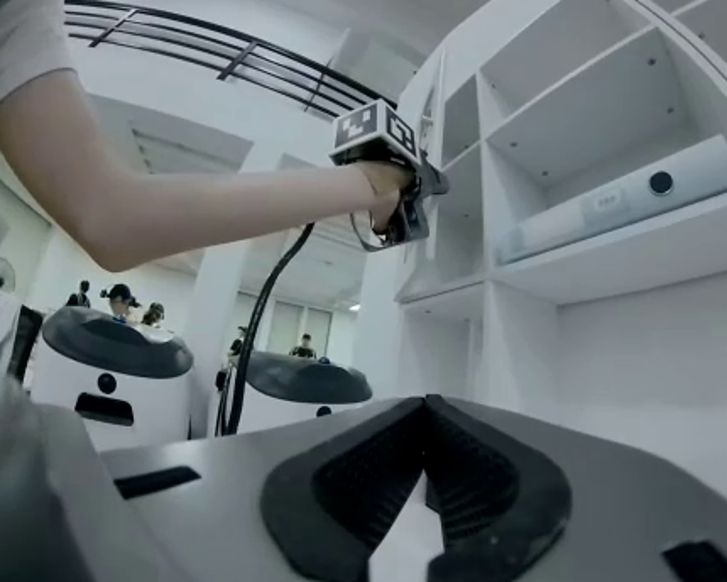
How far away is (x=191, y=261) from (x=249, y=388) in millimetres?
4567

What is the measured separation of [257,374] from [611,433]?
0.94 metres

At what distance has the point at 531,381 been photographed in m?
0.36

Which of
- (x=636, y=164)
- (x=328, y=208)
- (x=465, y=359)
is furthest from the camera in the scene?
(x=465, y=359)

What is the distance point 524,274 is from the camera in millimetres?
319

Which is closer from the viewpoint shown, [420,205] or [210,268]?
[420,205]

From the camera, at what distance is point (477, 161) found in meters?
0.50

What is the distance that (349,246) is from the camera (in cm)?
339.6

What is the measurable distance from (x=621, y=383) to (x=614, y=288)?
0.577ft

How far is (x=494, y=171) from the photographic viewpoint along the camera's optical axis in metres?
0.42

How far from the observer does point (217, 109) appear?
1515 millimetres

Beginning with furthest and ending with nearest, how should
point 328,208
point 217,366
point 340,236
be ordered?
point 340,236, point 217,366, point 328,208

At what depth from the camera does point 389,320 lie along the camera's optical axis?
3.874 ft

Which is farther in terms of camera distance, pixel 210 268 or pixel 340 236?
pixel 340 236

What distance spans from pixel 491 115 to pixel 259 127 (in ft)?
5.61

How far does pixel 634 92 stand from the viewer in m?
0.20

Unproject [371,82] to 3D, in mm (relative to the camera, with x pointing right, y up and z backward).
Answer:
(-38, 3081, -3148)

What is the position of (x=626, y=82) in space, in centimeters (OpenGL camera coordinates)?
(41.6, 35.3, -19.8)

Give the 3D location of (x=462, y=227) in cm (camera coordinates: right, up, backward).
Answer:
(30.6, 20.0, -74.2)

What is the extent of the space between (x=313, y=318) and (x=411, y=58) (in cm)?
501.9

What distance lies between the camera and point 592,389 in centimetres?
34.2

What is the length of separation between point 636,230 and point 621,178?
69 mm
